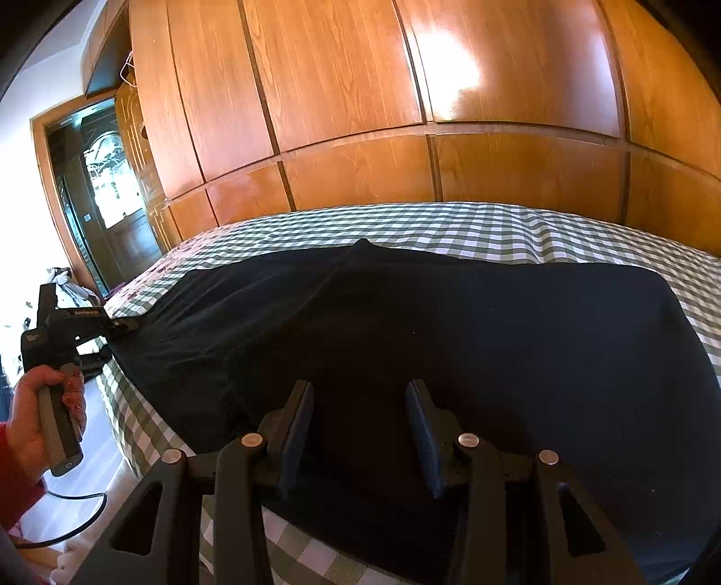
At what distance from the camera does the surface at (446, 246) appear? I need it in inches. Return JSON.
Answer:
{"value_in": 12.7}
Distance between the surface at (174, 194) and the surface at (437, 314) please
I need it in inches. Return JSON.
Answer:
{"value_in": 45.4}
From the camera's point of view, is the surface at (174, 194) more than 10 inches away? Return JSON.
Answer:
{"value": true}
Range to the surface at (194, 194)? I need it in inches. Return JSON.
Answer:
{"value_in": 32.4}
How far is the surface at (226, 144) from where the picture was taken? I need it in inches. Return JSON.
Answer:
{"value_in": 25.4}
